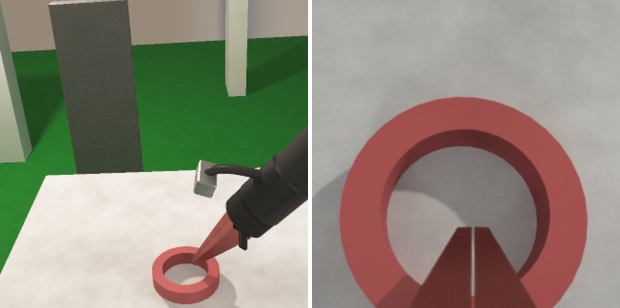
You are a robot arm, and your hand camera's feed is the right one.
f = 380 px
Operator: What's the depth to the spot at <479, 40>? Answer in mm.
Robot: 227 millimetres.
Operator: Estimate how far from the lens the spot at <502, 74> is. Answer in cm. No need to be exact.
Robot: 22 centimetres from the camera.
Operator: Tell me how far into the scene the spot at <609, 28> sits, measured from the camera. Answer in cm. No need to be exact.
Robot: Roughly 24 centimetres.
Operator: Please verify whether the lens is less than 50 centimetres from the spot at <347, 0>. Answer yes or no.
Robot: yes
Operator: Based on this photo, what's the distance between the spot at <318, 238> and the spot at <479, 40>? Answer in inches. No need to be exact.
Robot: My estimate is 6 inches.
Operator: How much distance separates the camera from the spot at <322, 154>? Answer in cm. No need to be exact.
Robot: 20 centimetres or so.
